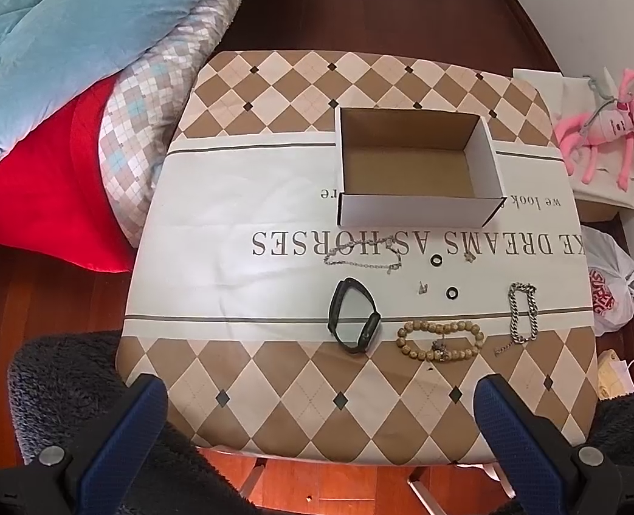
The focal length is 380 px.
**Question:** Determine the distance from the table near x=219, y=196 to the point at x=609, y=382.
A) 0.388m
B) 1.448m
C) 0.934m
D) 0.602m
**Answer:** C)

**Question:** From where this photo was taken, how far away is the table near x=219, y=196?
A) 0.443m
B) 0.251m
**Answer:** A)

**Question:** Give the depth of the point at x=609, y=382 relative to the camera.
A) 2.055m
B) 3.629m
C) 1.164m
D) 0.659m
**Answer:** D)

